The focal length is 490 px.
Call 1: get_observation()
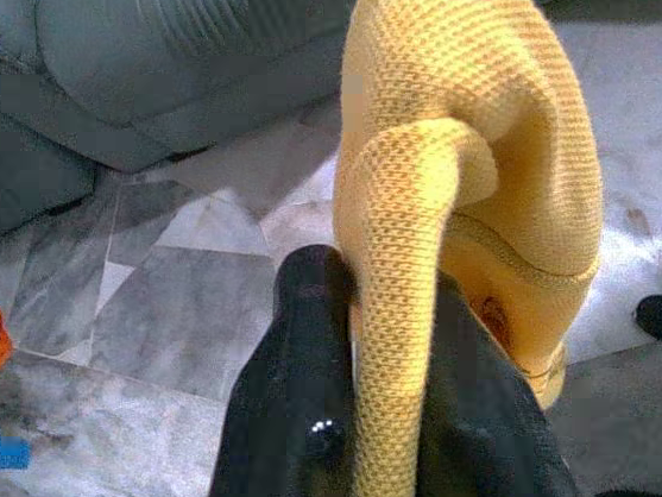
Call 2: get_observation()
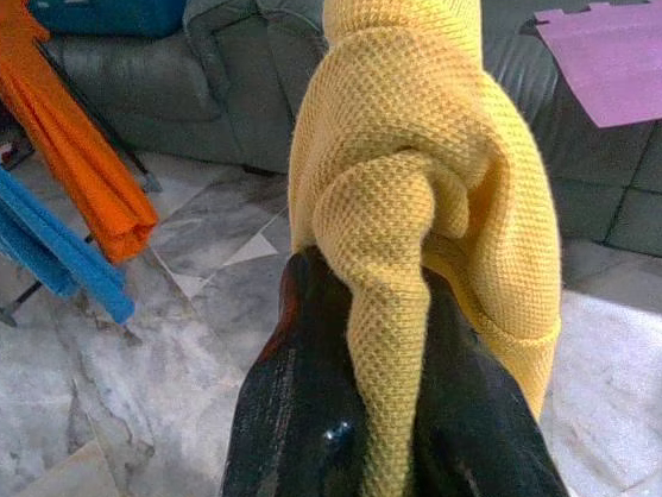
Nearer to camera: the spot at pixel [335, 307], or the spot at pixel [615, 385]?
spot at pixel [335, 307]
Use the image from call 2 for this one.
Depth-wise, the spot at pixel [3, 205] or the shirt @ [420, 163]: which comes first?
shirt @ [420, 163]
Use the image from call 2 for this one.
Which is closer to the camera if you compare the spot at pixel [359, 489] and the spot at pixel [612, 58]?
spot at pixel [359, 489]
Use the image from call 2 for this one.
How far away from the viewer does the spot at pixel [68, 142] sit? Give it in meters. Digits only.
0.773
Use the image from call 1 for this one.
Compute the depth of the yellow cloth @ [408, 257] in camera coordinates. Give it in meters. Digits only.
0.059
